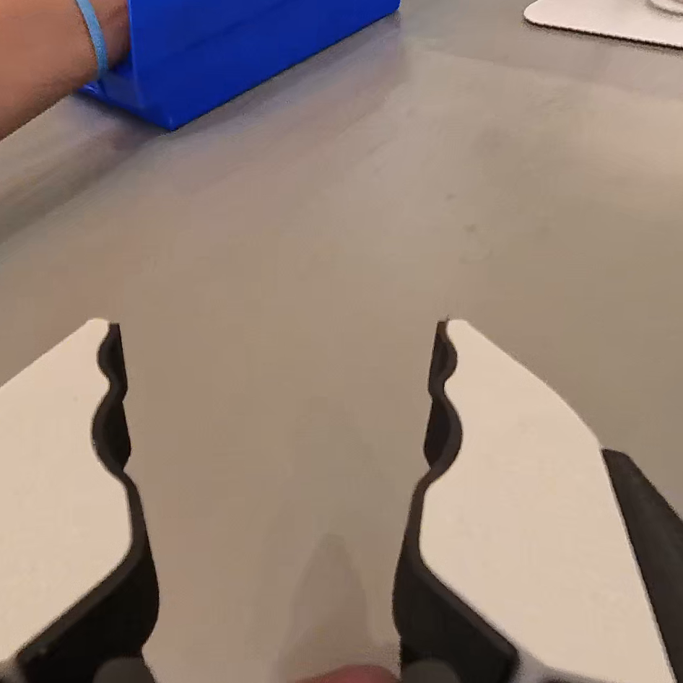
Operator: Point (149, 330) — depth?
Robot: 0.285 m
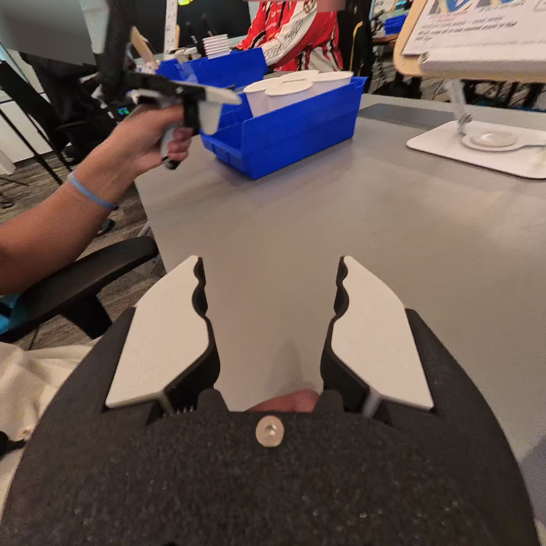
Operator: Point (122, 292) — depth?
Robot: 1.355 m
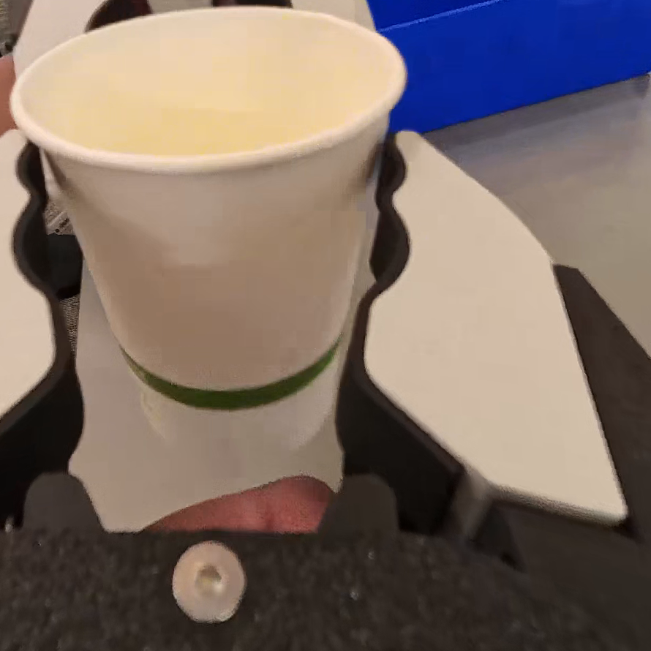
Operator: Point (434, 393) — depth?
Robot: 0.077 m
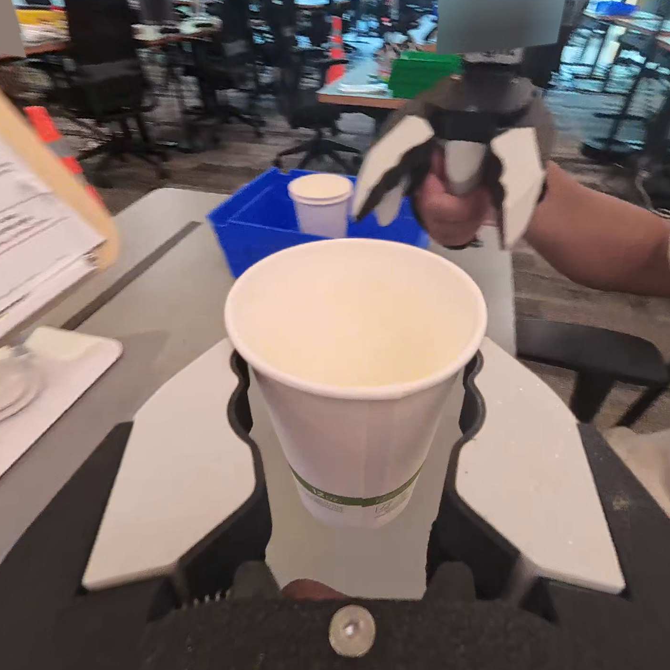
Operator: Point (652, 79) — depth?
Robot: 4.193 m
